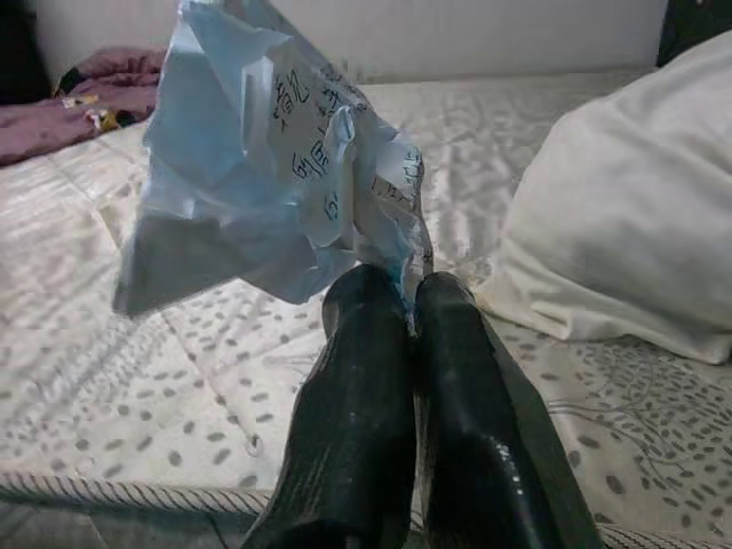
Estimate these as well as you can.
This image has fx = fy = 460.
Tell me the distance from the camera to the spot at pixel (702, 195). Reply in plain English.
22.7 cm, roughly.
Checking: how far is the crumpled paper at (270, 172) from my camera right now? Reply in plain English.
8.9 cm or so.
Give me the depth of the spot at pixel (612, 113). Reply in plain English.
It's 27.9 cm away.
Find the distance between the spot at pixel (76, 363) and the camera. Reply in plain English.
I'd estimate 29.5 cm.
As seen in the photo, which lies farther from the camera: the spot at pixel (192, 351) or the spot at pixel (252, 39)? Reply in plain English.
Looks like the spot at pixel (192, 351).
